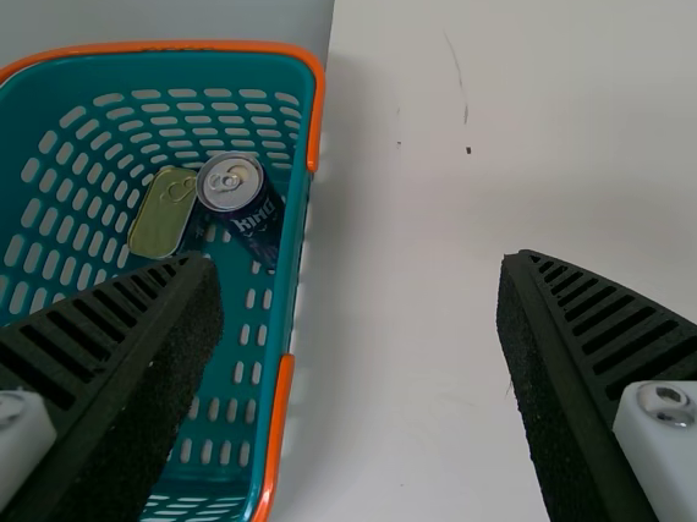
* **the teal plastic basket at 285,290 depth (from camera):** 290 mm
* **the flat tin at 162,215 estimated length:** 101 mm
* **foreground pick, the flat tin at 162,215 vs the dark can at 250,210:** the dark can
